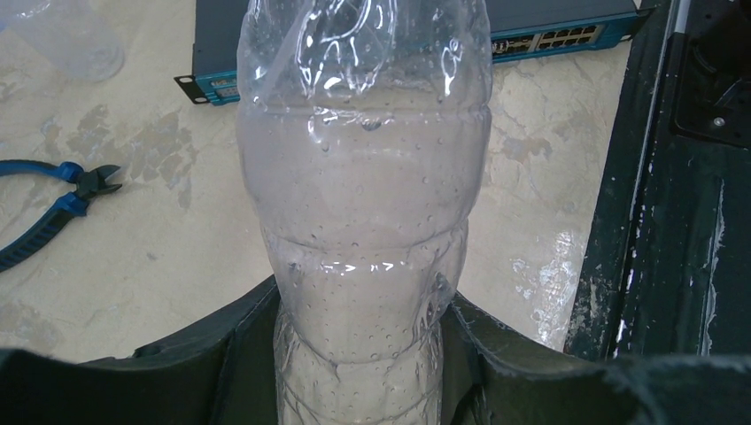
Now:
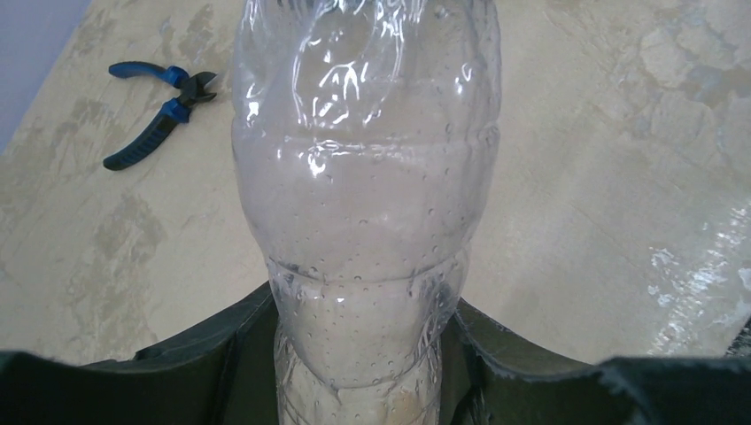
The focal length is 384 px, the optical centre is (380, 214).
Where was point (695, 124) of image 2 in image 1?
[515, 174]
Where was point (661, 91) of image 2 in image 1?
[491, 155]
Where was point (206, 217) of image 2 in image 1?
[117, 308]
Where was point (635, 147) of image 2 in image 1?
[484, 192]
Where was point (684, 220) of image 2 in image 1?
[525, 237]
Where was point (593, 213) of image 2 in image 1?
[469, 242]
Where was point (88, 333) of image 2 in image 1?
out of view
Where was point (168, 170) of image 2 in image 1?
[62, 267]
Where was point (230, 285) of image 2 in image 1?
hidden
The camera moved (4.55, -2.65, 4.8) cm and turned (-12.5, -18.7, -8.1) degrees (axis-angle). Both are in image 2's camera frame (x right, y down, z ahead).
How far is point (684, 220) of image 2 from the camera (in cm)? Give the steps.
In image 1: (525, 237)
Lens distortion: small
Corrected for the turn = (525, 237) rotated by (12.5, 18.7, 8.1) degrees = (697, 183)
Disparity in y = 183 - 220 = -37 px
Pixels from centre = 183 - 214 = -31 px
Depth = (focal length * move down - pixels from centre * move ahead) / disparity = (384 * (-2.65) - (-31) * 4.8) / (-37) = (-1017.6 - (-148.8)) / (-37) = -868.8 / (-37) = 23.5 cm
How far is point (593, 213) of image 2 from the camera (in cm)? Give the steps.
In image 1: (469, 242)
Lens distortion: small
Corrected for the turn = (469, 242) rotated by (12.5, 18.7, 8.1) degrees = (619, 179)
Disparity in y = 179 - 213 = -34 px
Pixels from centre = 179 - 214 = -35 px
Depth = (focal length * move down - pixels from centre * move ahead) / disparity = (384 * (-2.65) - (-35) * 4.8) / (-34) = (-1017.6 - (-168)) / (-34) = -849.6 / (-34) = 25.0 cm
